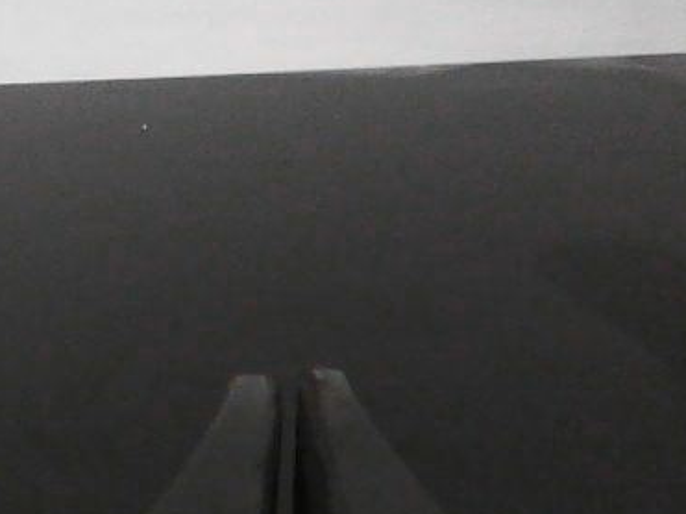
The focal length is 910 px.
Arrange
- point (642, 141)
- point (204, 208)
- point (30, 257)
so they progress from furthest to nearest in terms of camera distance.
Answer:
point (642, 141)
point (204, 208)
point (30, 257)

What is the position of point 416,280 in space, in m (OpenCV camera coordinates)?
(0.043, 0.013, 0.525)

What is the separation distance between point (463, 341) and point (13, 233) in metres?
0.298

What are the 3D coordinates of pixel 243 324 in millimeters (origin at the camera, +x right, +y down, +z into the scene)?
(-53, 36, 483)

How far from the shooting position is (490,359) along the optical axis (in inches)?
18.07

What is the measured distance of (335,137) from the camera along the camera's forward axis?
714 millimetres

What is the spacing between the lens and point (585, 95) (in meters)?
0.796

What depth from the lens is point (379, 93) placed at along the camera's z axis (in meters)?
0.800

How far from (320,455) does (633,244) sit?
49.9 cm

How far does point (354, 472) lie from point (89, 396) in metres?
0.362

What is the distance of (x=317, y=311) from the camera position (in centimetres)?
49.6

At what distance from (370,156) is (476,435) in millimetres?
316

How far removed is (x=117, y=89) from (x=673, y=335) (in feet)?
1.776

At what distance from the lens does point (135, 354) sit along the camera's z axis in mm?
460

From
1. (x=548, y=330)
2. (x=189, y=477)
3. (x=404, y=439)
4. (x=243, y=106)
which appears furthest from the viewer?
(x=243, y=106)

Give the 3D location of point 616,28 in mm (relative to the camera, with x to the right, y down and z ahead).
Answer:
(264, -222, 889)

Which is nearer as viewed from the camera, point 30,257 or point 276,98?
point 30,257

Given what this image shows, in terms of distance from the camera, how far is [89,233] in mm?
573

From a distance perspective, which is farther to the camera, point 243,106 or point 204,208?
point 243,106

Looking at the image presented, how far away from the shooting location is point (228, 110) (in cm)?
76.6

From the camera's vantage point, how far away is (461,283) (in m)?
0.521

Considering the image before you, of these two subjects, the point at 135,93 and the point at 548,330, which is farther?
the point at 135,93

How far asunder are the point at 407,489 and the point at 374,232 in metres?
0.487
